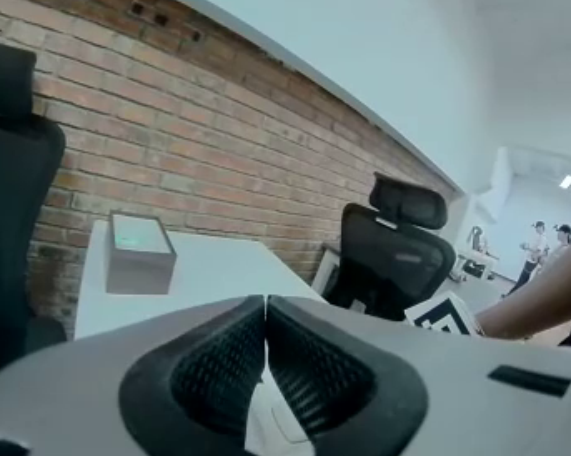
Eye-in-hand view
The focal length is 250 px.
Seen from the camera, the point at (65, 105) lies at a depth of 47.2 cm.
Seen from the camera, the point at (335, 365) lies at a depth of 7.6 cm.
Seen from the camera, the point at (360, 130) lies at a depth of 122.1 cm.
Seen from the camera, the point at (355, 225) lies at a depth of 109.4 cm.
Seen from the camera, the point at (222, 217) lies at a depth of 92.4 cm.
